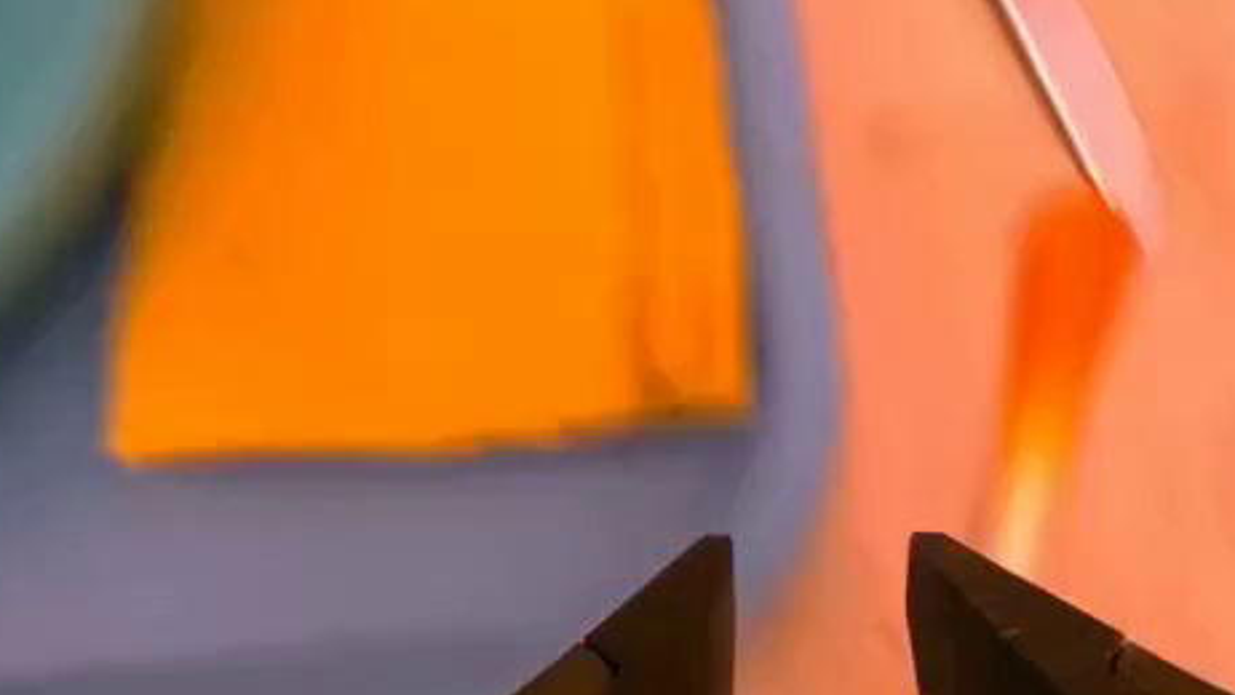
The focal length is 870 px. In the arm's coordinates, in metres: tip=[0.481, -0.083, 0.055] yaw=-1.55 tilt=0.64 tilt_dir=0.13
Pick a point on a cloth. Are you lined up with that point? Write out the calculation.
Cloth: at (437, 279)
Spot straight below the gripper: (814, 598)
Offset right in the image: about -0.071 m
Offset up in the image: about 0.058 m
Image right, in the arm's axes = (cos(yaw), sin(yaw)) = (cos(-1.55), sin(-1.55)) = (0.021, -1.000)
Image up, in the arm's axes = (-sin(yaw), cos(yaw)) = (1.000, 0.021)
Move = offset right * image right + offset up * image up = -0.071 * (0.021, -1.000) + 0.058 * (1.000, 0.021) = (0.057, 0.072) m
Target = tip + move = (0.481, -0.083) + (0.057, 0.072) = (0.538, -0.011) m
Length of the move = sqrt(0.057^2 + 0.072^2) = 0.092 m
Lined up (within 0.02 m)? 0.092 >= 0.02, so no
